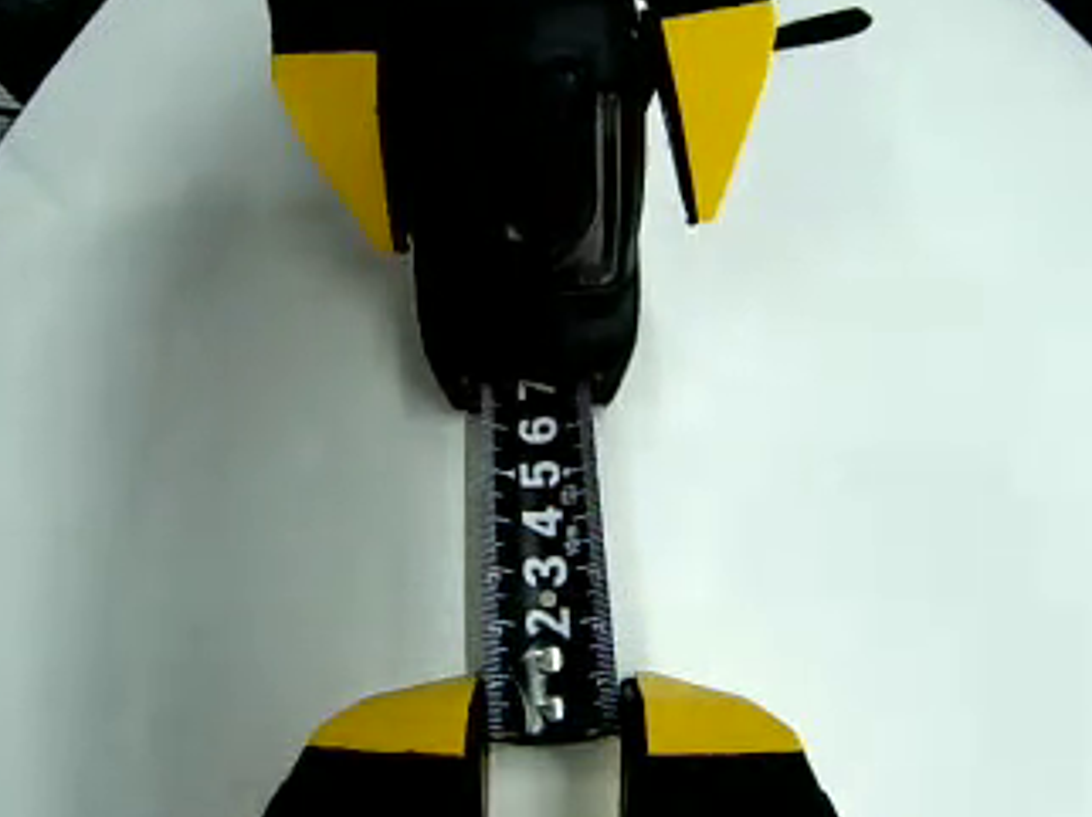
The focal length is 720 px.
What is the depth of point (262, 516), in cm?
14.9
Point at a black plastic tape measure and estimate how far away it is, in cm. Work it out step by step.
Position in the image: (544, 581)
Edge pixels: (482, 563), (600, 559)
Apparent size = sqrt((600 - 482)^2 + (563 - 559)^2) = 118 px
Actual size ≈ 2.2 cm
Distance = focal length * actual size / apparent size = 720 * 2.2 / 118 = 13.4 cm
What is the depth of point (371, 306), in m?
0.185
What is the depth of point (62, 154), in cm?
23.5
